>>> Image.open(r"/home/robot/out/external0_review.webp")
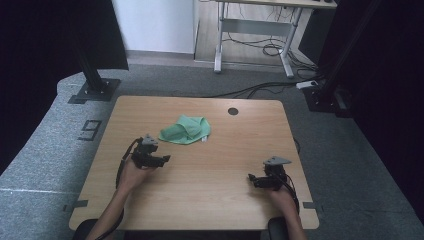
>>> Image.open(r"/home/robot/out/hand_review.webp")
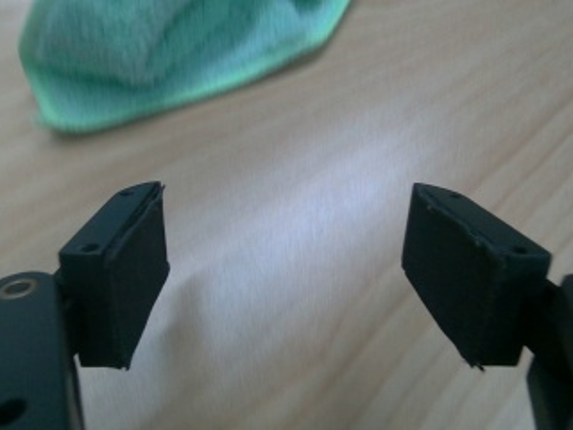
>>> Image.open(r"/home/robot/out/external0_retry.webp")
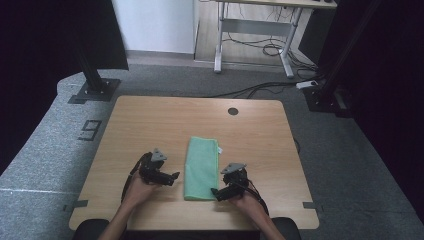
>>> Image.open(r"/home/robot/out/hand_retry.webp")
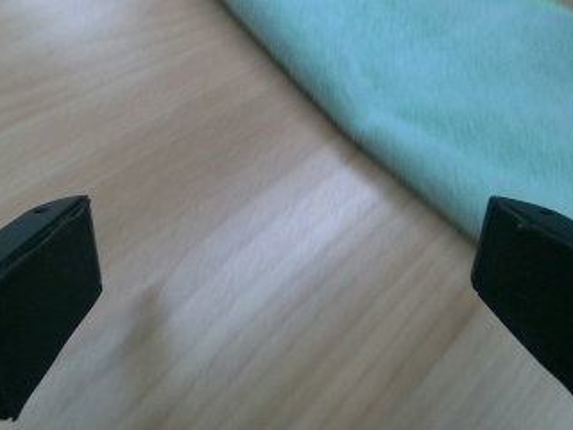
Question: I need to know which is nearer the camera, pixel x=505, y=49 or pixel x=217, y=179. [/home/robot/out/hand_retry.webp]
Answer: pixel x=217, y=179

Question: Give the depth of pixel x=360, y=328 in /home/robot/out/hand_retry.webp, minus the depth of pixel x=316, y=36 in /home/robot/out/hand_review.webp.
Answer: -0.063 meters

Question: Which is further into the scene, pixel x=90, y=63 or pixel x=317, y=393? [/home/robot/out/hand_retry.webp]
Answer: pixel x=90, y=63

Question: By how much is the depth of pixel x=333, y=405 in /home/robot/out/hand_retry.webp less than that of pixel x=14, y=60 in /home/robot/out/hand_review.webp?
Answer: 0.056 meters

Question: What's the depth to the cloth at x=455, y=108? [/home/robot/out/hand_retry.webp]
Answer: 0.156 meters

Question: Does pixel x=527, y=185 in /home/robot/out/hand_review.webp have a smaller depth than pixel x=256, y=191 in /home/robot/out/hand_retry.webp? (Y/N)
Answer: N

